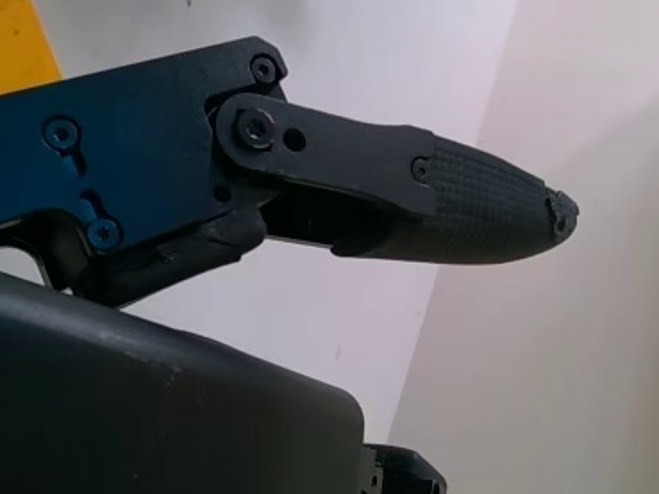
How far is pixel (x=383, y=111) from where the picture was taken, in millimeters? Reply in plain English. Pixel (x=383, y=111) sits 515 millimeters from the camera.
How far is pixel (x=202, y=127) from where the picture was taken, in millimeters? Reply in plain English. Pixel (x=202, y=127) sits 88 millimeters from the camera.
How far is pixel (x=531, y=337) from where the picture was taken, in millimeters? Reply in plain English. Pixel (x=531, y=337) sits 694 millimeters from the camera.
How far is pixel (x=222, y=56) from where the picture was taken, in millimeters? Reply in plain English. Pixel (x=222, y=56) sits 93 millimeters from the camera.
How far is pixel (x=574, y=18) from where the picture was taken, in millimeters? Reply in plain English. Pixel (x=574, y=18) sits 799 millimeters from the camera.
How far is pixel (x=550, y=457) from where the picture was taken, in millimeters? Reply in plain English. Pixel (x=550, y=457) sits 659 millimeters from the camera.
